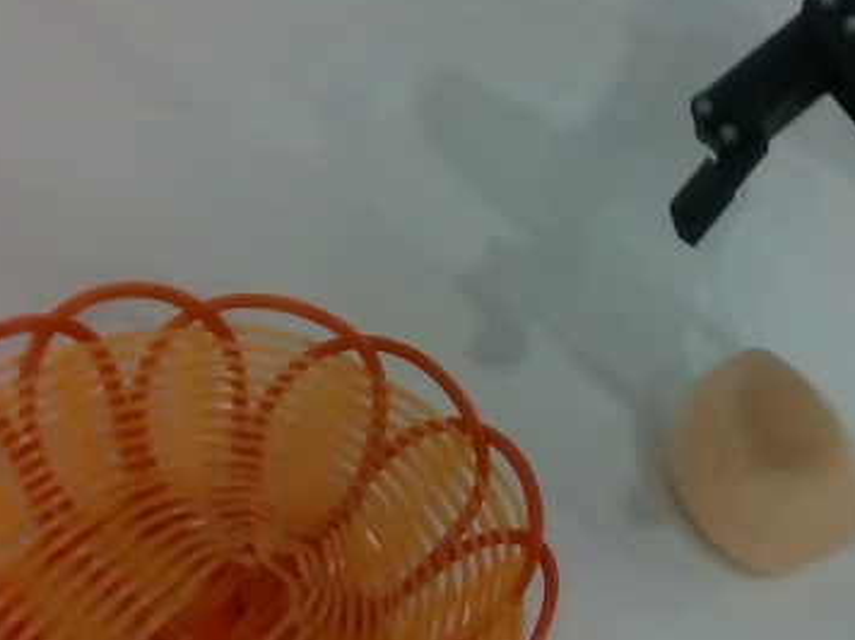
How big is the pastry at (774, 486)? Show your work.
True span ≈ 6.4 cm
Opposite edges: (698, 379), (826, 557)
Span in pixels = √((826 − 698)² + (557 − 379)²) = 219 px
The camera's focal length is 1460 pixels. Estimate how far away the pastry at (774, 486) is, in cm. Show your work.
Distance = focal length × true span / span in pixels = 1460 × 6.4 / 219 = 42.7 cm
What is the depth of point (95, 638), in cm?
29.0
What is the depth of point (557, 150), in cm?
51.6
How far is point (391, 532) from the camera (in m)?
0.34
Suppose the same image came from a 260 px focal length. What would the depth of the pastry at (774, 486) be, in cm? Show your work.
Distance = focal length × true span / span in pixels = 260 × 6.4 / 219 = 7.6 cm
